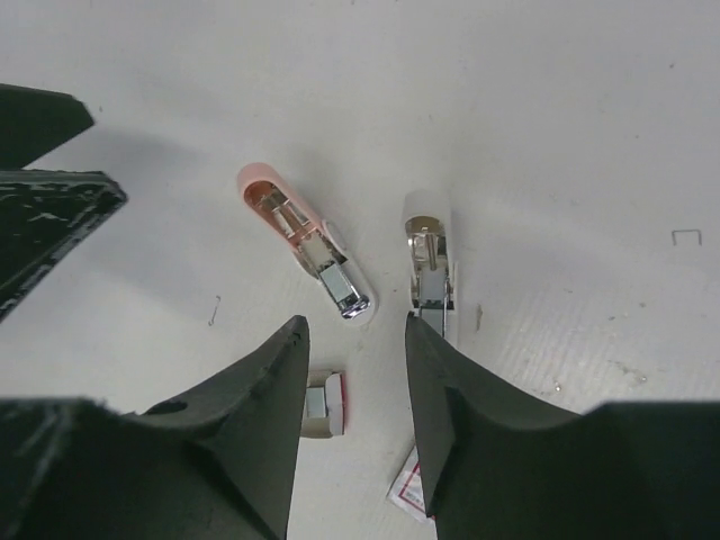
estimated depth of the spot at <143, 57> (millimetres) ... 329
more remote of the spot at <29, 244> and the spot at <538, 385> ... spot at <538, 385>
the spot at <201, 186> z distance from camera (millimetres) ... 308
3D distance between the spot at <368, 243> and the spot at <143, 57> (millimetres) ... 231
